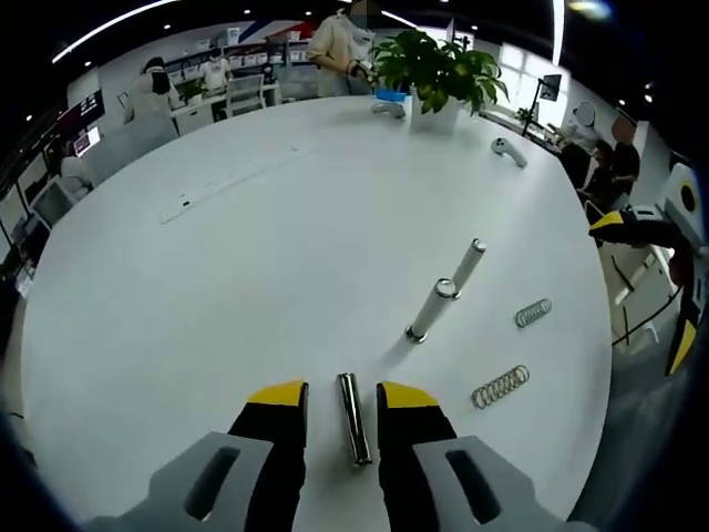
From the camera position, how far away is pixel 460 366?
5.87 inches

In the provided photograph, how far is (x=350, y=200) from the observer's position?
275 millimetres

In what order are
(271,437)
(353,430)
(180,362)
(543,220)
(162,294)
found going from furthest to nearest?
(543,220) → (162,294) → (180,362) → (353,430) → (271,437)

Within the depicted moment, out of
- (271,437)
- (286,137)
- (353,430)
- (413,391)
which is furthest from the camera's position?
(286,137)

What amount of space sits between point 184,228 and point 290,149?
0.848 feet

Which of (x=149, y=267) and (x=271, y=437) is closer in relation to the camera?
(x=271, y=437)

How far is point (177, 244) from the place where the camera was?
215 mm

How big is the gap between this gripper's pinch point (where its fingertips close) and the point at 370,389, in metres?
0.030

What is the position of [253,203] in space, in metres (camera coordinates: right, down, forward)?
(-0.119, -0.091, 0.266)

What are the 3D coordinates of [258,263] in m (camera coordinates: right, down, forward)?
(-0.082, -0.012, 0.203)

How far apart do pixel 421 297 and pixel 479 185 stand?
0.951 feet

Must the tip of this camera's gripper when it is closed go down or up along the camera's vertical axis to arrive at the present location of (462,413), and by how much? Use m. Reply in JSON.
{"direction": "down", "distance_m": 0.035}

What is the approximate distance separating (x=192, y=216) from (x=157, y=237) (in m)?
0.055

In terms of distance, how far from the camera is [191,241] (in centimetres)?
22.0

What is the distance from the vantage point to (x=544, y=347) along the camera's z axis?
0.508 feet

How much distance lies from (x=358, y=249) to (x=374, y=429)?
154mm

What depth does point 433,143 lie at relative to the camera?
18.75 inches

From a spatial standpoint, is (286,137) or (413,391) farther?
(286,137)

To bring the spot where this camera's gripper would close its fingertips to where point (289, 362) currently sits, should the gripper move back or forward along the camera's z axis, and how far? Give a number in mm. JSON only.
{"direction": "forward", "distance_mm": 32}

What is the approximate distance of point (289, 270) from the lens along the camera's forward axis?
0.652 feet

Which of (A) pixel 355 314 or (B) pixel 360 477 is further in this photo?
(A) pixel 355 314

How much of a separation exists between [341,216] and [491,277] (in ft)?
0.564

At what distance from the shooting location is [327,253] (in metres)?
0.215

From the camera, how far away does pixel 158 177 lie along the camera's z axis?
34.4 cm

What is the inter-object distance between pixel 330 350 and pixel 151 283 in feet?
0.650

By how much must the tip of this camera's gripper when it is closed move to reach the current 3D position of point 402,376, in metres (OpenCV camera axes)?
(0.033, 0.009, 0.029)

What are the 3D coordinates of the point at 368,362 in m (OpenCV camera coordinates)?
(0.013, 0.059, 0.151)
